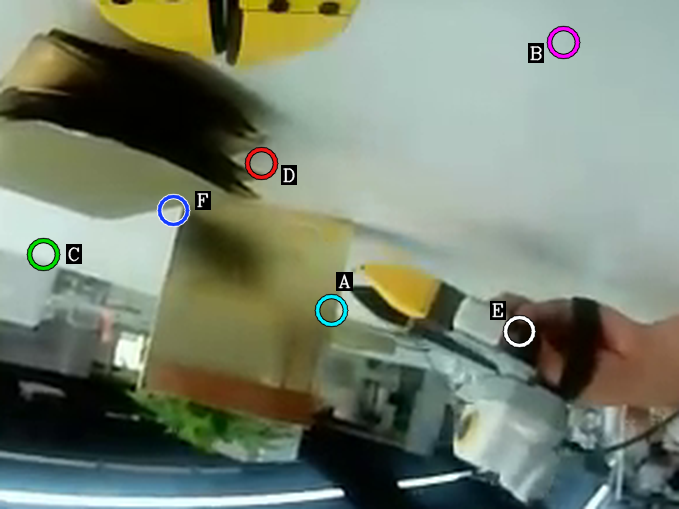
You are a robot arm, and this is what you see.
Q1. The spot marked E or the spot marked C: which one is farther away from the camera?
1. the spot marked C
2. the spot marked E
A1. 1. the spot marked C

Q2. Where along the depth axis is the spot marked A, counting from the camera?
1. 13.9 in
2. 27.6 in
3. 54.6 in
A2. 1. 13.9 in

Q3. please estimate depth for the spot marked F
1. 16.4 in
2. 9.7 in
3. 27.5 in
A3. 1. 16.4 in

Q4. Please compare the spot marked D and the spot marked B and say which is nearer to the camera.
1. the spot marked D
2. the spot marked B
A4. 2. the spot marked B

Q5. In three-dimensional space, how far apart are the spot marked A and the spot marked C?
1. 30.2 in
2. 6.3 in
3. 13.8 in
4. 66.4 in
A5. 1. 30.2 in

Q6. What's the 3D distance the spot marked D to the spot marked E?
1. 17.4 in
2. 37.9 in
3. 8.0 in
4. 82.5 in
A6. 3. 8.0 in

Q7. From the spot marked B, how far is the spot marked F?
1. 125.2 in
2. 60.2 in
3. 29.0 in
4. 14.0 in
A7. 4. 14.0 in

